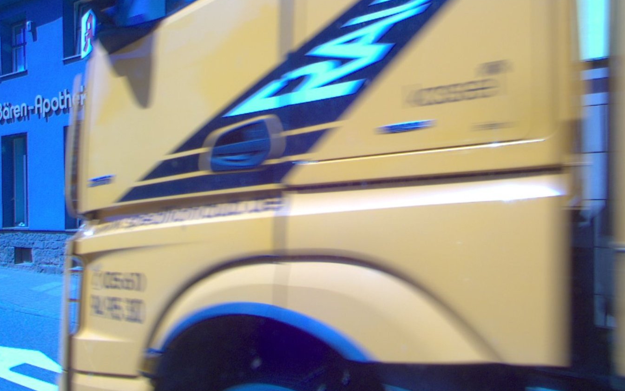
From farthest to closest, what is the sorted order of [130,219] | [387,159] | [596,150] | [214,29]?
1. [130,219]
2. [387,159]
3. [214,29]
4. [596,150]

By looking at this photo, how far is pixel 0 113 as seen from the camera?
433 inches

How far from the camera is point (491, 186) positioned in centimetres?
119

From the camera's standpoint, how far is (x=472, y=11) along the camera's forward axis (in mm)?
1202

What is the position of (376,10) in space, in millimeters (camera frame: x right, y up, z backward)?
(178, 490, -1259)

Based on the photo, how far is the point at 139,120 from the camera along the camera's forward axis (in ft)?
6.14

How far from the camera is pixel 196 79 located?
156 cm

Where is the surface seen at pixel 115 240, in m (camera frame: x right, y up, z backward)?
(-0.80, -0.17, -1.87)

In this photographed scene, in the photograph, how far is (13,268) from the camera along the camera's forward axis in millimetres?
10637

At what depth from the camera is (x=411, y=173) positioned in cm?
156

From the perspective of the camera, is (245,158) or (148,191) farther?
(148,191)

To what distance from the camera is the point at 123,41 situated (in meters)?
1.99

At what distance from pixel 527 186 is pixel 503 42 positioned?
1.78ft

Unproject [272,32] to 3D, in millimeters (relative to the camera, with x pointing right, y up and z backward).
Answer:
(-111, 435, -1272)

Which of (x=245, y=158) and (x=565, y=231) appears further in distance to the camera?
(x=245, y=158)

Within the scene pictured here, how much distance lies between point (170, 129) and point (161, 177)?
180mm

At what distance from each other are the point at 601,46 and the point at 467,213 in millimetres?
606

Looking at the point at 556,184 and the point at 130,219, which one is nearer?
the point at 556,184

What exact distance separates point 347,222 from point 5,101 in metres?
12.1

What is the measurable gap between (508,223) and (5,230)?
12.4m

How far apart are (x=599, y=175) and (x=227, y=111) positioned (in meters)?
1.19

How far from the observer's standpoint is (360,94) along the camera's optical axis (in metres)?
1.33

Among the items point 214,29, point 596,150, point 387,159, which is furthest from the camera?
point 387,159
